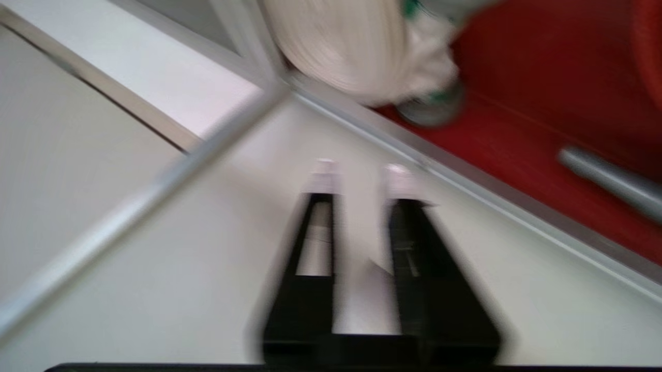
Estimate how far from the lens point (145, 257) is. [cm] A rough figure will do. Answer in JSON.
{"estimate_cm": 54}
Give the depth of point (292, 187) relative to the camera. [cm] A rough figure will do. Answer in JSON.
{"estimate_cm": 53}
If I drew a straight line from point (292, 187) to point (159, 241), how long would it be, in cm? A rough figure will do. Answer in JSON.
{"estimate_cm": 24}
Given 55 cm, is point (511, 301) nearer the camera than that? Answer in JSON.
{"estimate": true}
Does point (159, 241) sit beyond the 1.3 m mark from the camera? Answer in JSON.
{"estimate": false}
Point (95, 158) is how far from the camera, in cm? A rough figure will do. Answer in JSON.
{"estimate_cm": 69}
